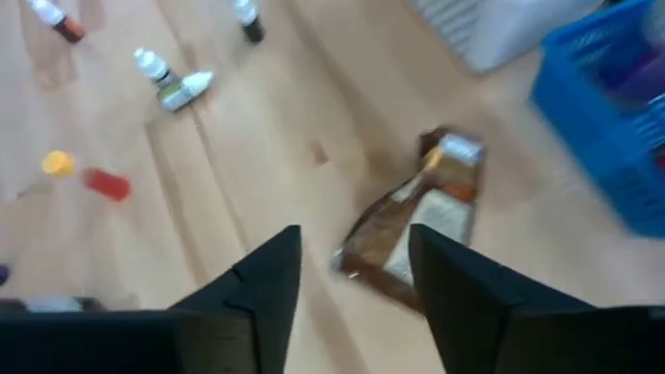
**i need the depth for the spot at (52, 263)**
26.3cm.

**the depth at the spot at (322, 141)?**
27.1cm.

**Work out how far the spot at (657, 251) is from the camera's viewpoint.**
22.0cm.

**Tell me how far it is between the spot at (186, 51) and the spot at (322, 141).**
16.3cm.

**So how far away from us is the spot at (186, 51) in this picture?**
31.5cm.

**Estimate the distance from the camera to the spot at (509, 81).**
27.0cm.

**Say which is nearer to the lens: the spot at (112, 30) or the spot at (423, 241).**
The spot at (423, 241).

